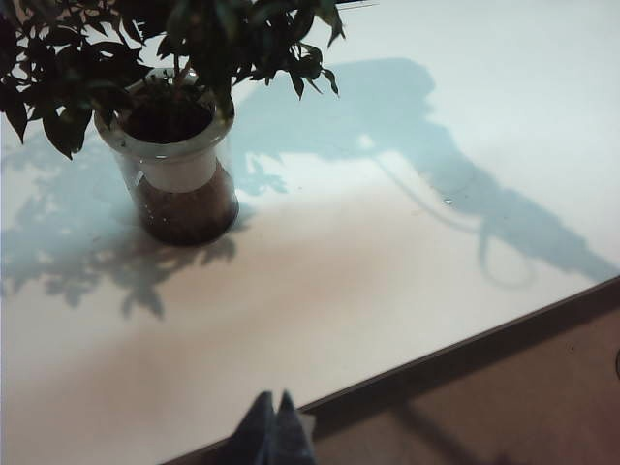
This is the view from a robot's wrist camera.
* **point (488, 424) camera range:** 109.1 cm
* **point (562, 255) to point (109, 435) straight line:** 48.0 cm
* **farther of point (109, 435) and point (473, 222):** point (473, 222)
